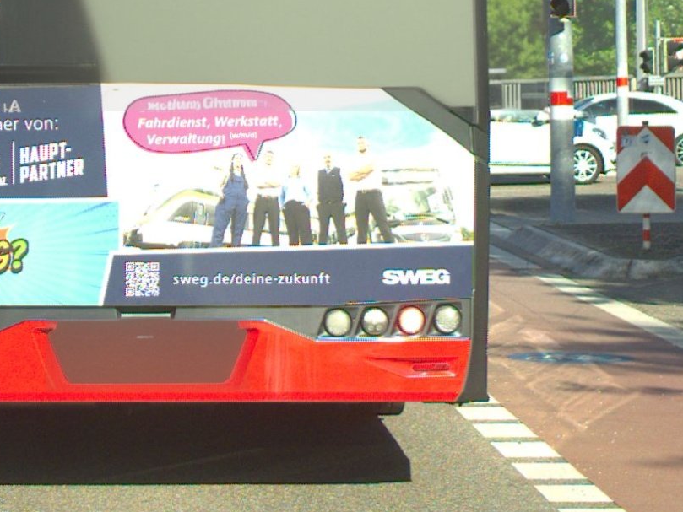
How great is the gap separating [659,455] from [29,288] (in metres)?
3.37

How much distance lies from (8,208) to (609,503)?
8.42 feet

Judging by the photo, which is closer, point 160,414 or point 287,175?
point 287,175

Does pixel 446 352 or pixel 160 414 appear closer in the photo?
pixel 446 352

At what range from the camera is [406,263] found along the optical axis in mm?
10617

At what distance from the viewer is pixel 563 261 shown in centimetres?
2612

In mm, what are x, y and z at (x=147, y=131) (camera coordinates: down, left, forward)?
(-452, 705, 10496)

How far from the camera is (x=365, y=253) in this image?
10599 millimetres

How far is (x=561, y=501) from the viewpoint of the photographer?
11.1m

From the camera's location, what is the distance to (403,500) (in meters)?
11.2

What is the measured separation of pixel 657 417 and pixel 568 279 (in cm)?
981

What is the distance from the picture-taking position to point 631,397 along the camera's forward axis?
1503cm

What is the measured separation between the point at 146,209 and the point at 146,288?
0.29 meters

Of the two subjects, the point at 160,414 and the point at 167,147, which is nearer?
the point at 167,147

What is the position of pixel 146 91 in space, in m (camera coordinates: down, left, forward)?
(-0.59, 0.70, 10.44)

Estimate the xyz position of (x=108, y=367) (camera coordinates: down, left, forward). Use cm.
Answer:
(41, 86, 1066)

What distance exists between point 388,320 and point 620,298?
11.7 metres

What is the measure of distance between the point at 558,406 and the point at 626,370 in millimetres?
2020

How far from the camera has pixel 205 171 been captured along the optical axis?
10.5 meters

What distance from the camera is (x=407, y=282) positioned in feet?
34.8

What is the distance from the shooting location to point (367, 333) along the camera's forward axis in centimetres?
1062

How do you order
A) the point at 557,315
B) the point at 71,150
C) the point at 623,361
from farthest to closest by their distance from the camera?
the point at 557,315, the point at 623,361, the point at 71,150

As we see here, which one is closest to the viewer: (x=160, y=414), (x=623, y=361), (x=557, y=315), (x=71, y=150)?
(x=71, y=150)
